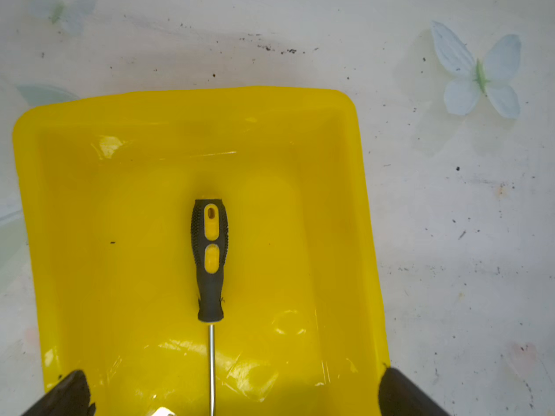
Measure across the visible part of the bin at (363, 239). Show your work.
Real size ≈ 17.8 cm
Opposite edges: (38, 322), (379, 278)
Size in the image = √((379 − 38)² + (322 − 278)²) = 344 px
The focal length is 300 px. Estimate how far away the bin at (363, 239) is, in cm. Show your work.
Distance = focal length × real size ÷ size in the image = 300 × 17.8 ÷ 344 = 15.5 cm
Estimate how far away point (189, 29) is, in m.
0.23
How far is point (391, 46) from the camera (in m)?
0.27
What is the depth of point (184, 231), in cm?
22.2
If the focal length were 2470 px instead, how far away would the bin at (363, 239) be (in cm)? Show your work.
Distance = focal length × real size ÷ size in the image = 2470 × 17.8 ÷ 344 = 127.8 cm
